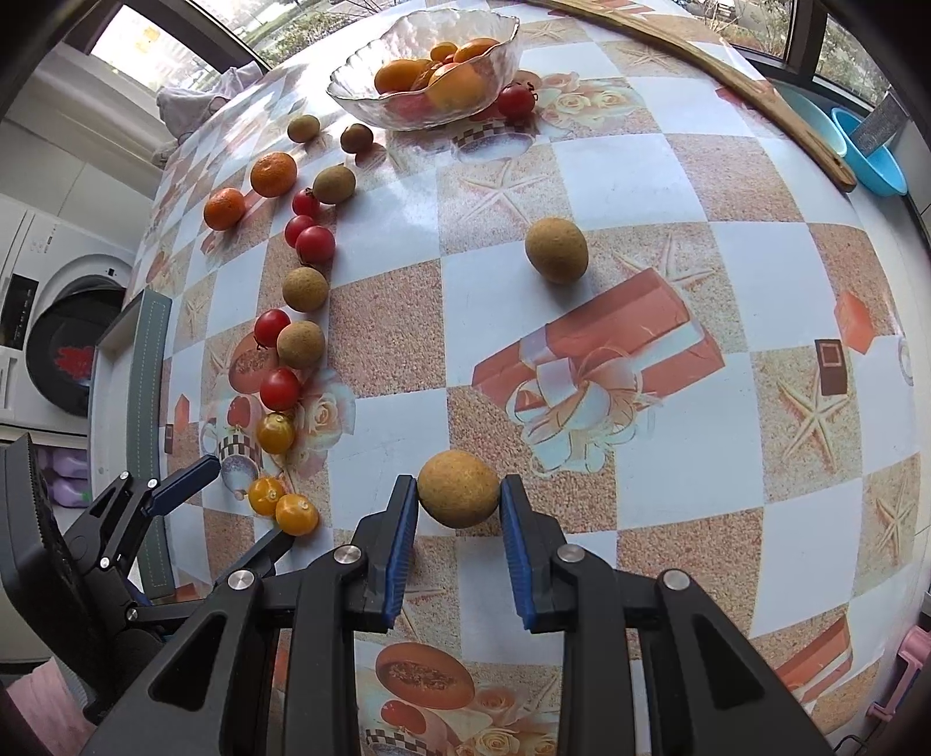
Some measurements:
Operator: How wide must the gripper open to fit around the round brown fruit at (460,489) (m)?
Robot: 0.028 m
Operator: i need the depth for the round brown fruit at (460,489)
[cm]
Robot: 11.0 cm
